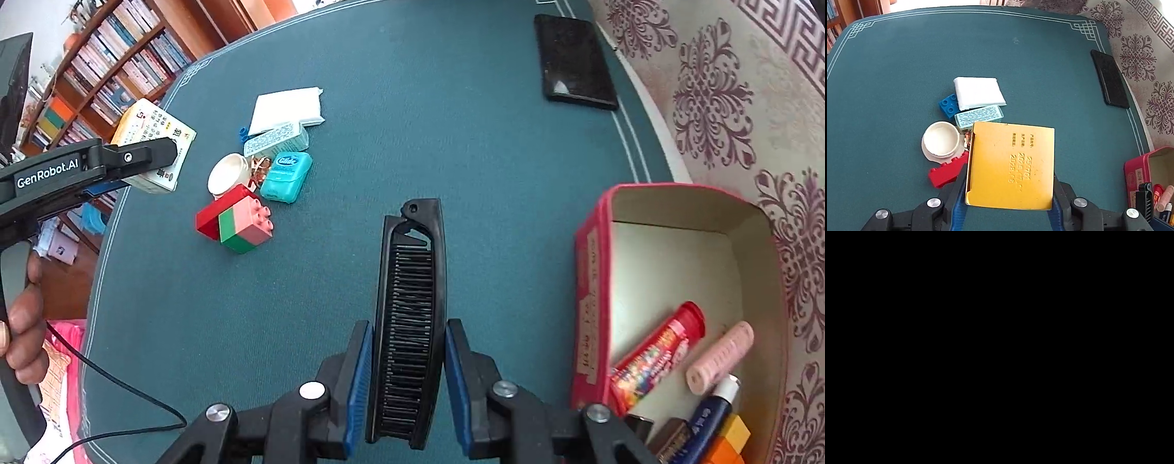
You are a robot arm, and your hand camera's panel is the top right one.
In this picture, how far from the camera is the yellow carton at (x=1011, y=166), in m? Return JSON. Answer: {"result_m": 0.092}
Set the gripper width for the yellow carton at (x=1011, y=166): how wide is it, in m? Return JSON. Answer: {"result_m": 0.046}
